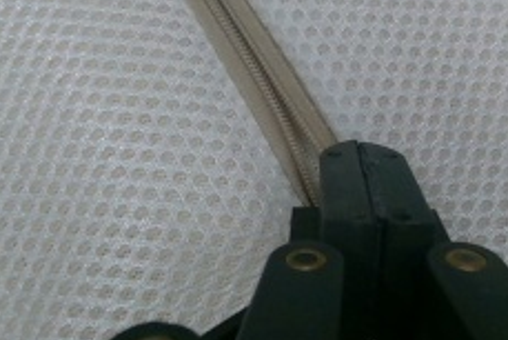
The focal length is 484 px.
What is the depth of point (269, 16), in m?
0.120
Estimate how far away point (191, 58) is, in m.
0.118
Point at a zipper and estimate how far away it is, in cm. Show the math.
Location: (225, 12)
Endpoints: (216, 48), (260, 22)
Span in pixels = √((260 - 216)² + (48 - 22)²) = 51 px
Real span ≈ 1.3 cm
Depth = focal length · real span / span in pixels = 484 · 1.3 / 51 = 12.3 cm
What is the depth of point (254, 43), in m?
0.119
